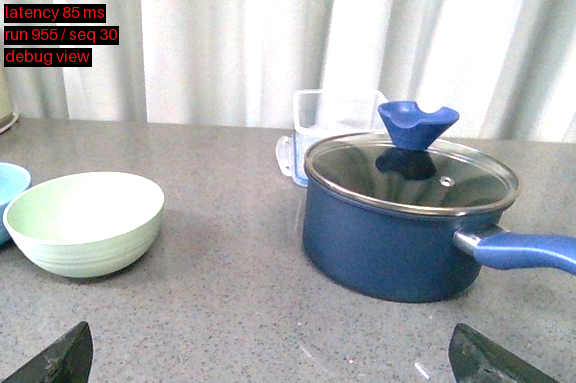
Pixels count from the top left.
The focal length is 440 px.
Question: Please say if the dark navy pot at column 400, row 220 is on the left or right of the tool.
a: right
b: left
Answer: a

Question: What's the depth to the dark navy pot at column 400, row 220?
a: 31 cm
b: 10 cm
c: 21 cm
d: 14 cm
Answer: a

